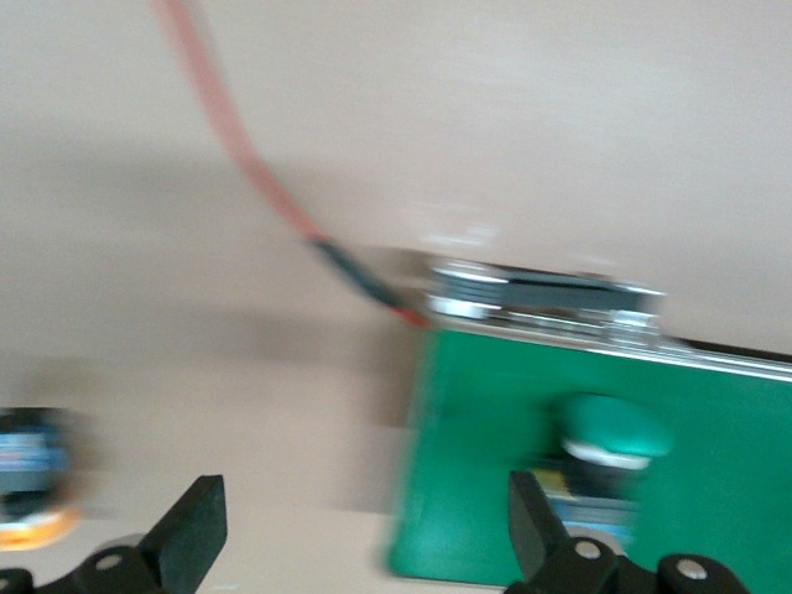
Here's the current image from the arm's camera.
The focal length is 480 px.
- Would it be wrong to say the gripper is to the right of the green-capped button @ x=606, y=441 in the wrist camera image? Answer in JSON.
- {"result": "yes"}
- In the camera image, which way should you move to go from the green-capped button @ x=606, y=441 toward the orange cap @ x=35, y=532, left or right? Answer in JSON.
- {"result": "left"}
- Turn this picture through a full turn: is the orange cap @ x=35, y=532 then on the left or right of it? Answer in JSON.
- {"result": "left"}
